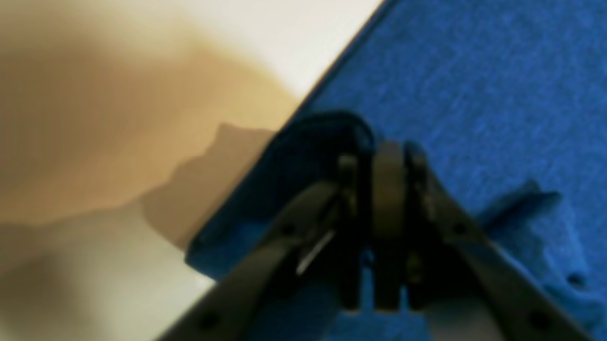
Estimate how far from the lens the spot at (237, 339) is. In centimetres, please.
~6.2 centimetres
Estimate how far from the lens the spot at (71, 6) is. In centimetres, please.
~13.5 centimetres
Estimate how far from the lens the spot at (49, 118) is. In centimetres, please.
~13.5 centimetres
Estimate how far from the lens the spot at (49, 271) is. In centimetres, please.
~13.5 centimetres
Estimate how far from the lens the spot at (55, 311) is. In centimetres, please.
~13.5 centimetres
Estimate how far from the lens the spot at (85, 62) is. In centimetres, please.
~13.6 centimetres
